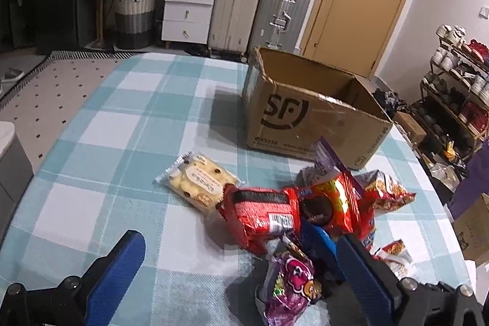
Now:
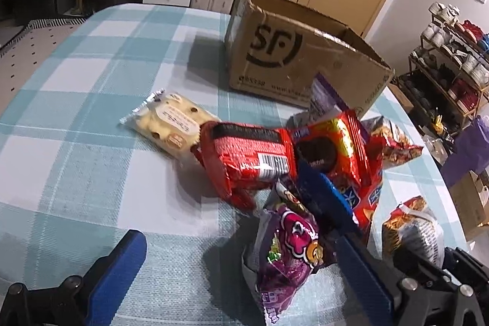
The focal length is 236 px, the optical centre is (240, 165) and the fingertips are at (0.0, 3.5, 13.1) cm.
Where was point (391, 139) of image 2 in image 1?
[384, 191]
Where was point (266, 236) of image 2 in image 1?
[272, 277]
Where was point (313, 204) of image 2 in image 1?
[312, 251]
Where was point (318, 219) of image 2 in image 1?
[315, 263]
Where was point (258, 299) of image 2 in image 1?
[267, 323]
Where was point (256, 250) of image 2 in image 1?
[265, 286]
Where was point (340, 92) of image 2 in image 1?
[340, 152]
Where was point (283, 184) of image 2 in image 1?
[288, 237]
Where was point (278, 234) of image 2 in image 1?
[282, 275]
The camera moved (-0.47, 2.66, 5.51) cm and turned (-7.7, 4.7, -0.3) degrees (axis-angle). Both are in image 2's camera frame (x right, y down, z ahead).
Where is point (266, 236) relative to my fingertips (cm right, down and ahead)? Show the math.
Same point in image 1: (272, 277)
Lens distortion: too large to triangulate
Depth ≈ 15.0 cm
Right of the camera ≈ 1.7 cm
Down from the camera ≈ 4.7 cm
From the fingertips = (right, down, depth) - fingertips = (1.7, 4.7, 15.0) - (0.0, 3.5, 13.1) = (1.7, 1.2, 1.9) cm
Between the fingers? no
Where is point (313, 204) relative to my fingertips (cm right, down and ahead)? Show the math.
Same point in image 1: (312, 251)
Lens distortion: too large to triangulate
Depth ≈ 17.8 cm
Right of the camera ≈ 5.8 cm
Down from the camera ≈ 3.0 cm
From the fingertips = (right, down, depth) - fingertips = (5.8, 3.0, 17.8) - (0.0, 3.5, 13.1) = (5.8, -0.5, 4.7) cm
Between the fingers? no
